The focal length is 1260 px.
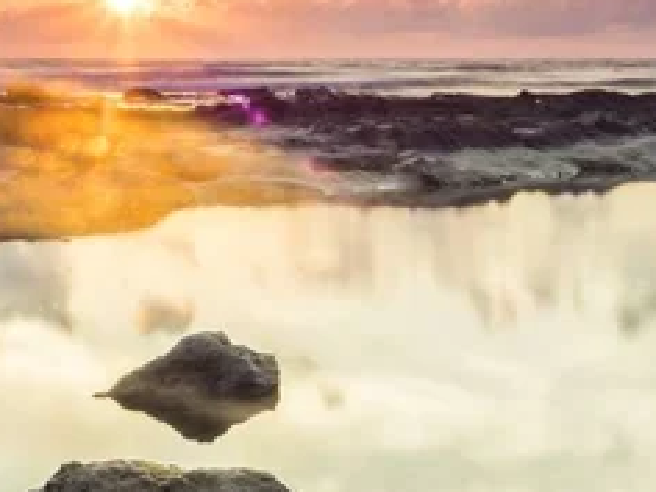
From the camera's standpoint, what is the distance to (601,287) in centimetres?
2300

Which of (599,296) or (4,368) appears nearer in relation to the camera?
(4,368)

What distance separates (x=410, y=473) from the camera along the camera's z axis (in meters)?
13.4

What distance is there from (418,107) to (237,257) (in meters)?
30.7

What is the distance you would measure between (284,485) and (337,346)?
6148 millimetres

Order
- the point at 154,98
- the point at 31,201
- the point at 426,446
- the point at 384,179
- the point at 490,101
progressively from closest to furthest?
the point at 426,446 → the point at 31,201 → the point at 384,179 → the point at 490,101 → the point at 154,98

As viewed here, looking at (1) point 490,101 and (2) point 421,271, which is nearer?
(2) point 421,271

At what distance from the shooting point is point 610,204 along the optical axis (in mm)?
36024

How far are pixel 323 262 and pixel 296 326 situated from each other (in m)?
5.83

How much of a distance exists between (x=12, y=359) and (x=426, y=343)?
605 cm

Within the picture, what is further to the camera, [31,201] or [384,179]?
[384,179]

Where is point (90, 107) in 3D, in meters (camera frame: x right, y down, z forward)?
(-10.74, -6.30, 57.93)

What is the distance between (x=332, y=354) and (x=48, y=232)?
14.2 metres

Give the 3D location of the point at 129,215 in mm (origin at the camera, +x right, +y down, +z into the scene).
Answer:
(-5208, -804, 33541)

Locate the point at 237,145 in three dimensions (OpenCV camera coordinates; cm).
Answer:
(-325, -362, 4589)

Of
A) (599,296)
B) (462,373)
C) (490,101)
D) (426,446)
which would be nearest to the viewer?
(426,446)

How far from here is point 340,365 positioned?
17.9 m

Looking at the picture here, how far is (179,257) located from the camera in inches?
1066

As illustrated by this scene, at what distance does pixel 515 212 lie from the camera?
34.5 meters

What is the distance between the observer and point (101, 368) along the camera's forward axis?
58.5 feet

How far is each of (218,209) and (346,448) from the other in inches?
835

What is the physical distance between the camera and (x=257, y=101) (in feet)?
178

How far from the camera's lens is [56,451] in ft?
47.0
